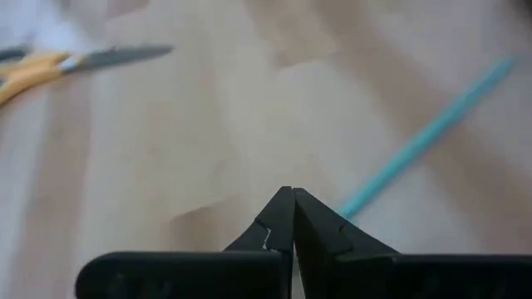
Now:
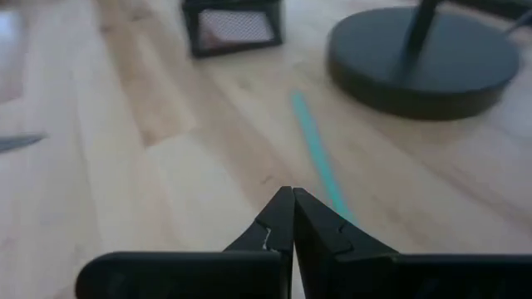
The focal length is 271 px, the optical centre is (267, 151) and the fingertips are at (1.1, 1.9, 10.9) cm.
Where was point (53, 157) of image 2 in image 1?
[181, 71]
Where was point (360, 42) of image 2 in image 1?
out of view
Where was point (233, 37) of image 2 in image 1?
out of view
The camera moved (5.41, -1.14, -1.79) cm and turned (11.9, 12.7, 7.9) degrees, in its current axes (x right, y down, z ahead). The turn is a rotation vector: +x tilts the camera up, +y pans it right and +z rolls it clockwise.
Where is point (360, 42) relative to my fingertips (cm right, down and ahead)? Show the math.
Match in image 1: out of view, so can't triangulate
Depth ~ 23.9 cm
Right of the camera = (x - centre x) * depth / focal length = (360 - 267) * 23.9 / 271 = 8.2 cm
Down from the camera = (y - centre y) * depth / focal length = (42 - 151) * 23.9 / 271 = -9.6 cm
Offset = (right, down, depth) - fingertips = (8.2, -9.6, 23.9) - (1.1, 1.9, 10.9) = (7.1, -11.5, 13.0) cm
Between the fingers? no
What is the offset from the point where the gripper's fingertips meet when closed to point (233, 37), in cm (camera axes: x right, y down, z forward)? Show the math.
Match in image 1: out of view, so can't triangulate
Depth ~ 30.1 cm
Right of the camera = (x - centre x) * depth / focal length = (233 - 267) * 30.1 / 271 = -3.8 cm
Down from the camera = (y - centre y) * depth / focal length = (37 - 151) * 30.1 / 271 = -12.7 cm
Offset = (right, down, depth) - fingertips = (-3.8, -12.7, 30.1) - (1.1, 1.9, 10.9) = (-4.9, -14.6, 19.2) cm
Between the fingers? no
